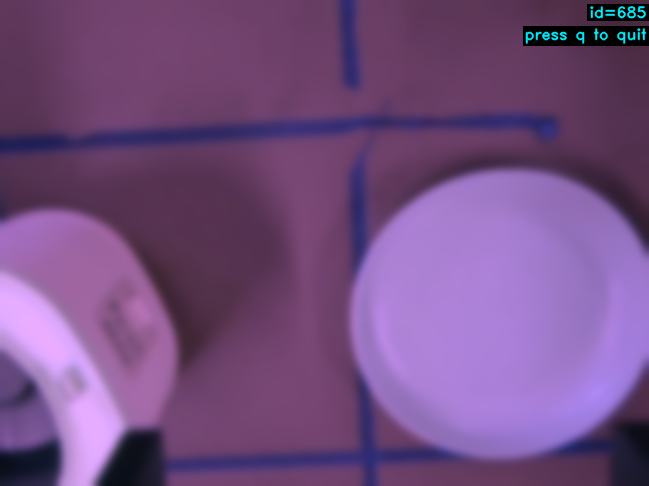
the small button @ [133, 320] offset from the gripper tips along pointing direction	25.9 cm
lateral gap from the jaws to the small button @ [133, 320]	Left by 12.5 cm
